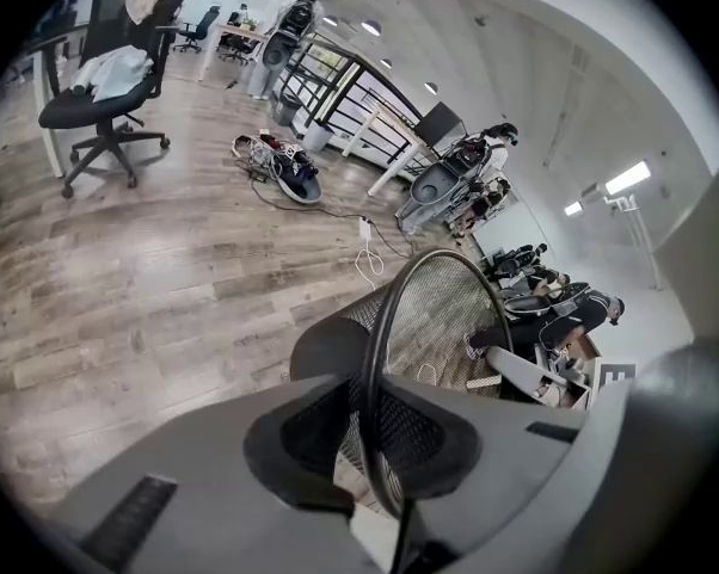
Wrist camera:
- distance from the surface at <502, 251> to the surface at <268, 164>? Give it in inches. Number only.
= 244.2
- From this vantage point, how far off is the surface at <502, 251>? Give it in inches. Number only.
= 183.1
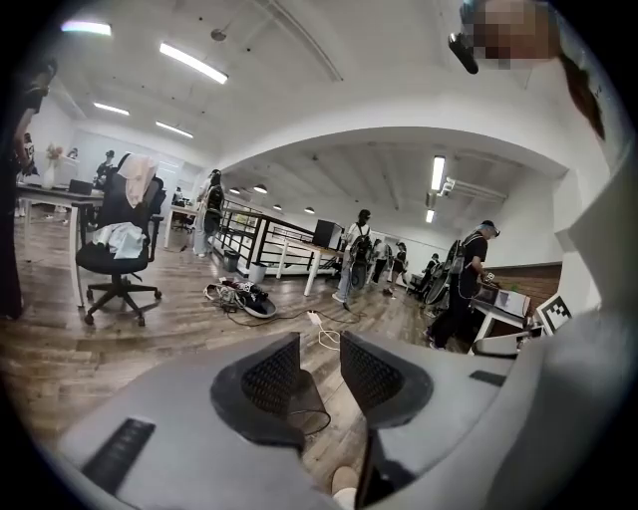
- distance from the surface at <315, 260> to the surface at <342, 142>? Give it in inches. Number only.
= 65.4
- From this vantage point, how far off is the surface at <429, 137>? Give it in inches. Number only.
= 41.1
